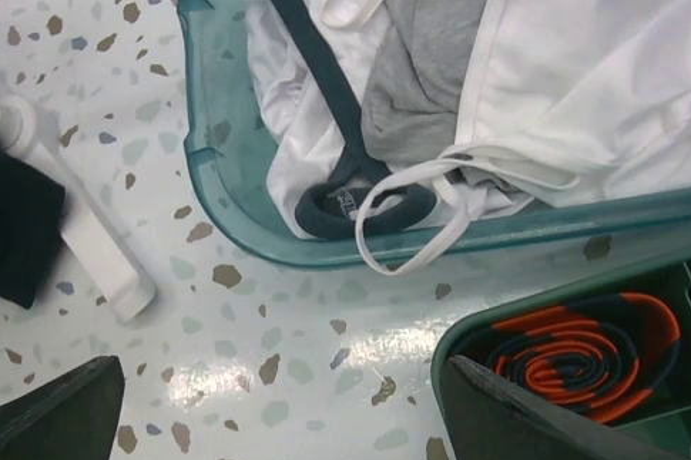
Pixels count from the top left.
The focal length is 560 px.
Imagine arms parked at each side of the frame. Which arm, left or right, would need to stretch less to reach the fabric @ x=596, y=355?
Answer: Right
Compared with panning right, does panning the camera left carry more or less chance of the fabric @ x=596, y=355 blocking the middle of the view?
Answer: Less
